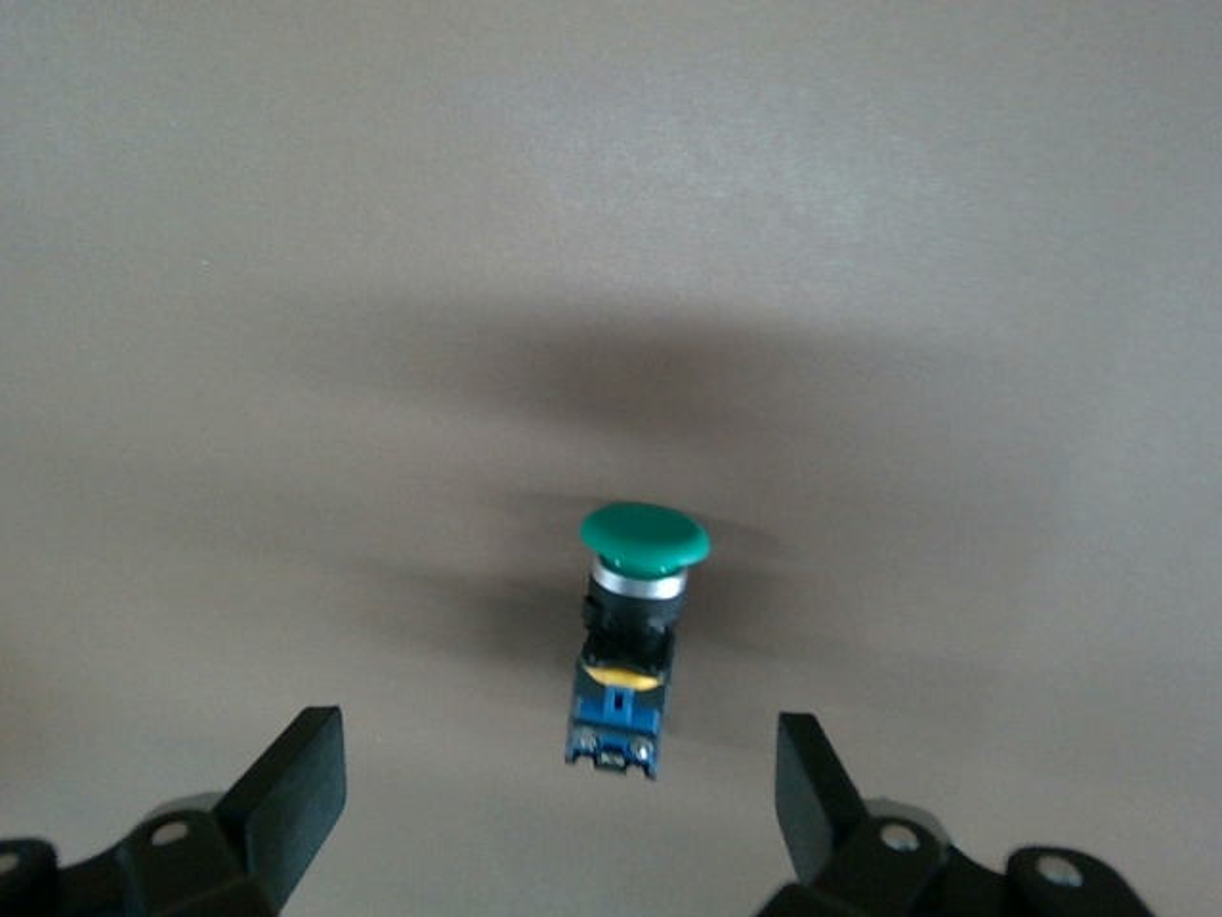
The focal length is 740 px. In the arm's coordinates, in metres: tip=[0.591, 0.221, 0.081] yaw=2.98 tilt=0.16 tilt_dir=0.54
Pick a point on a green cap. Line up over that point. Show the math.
Green cap: pixel (642, 539)
Going straight down, the gripper lands at: (599, 623)
Error right in the image: about 0.012 m
Error up in the image: about 0.025 m
Image right, in the arm's axes = (cos(yaw), sin(yaw)) = (cos(2.98), sin(2.98)) = (-0.987, 0.161)
Image up, in the arm's axes = (-sin(yaw), cos(yaw)) = (-0.161, -0.987)
Move = error right * image right + error up * image up = 0.012 * (-0.987, 0.161) + 0.025 * (-0.161, -0.987) = (-0.016, -0.023) m
New position = tip + move = (0.591, 0.221) + (-0.016, -0.023) = (0.575, 0.198) m
Length of the move = sqrt((-0.016)^2 + (-0.023)^2) = 0.028 m
Lined up before the move (within 0.02 m)? 0.028 >= 0.02, so no
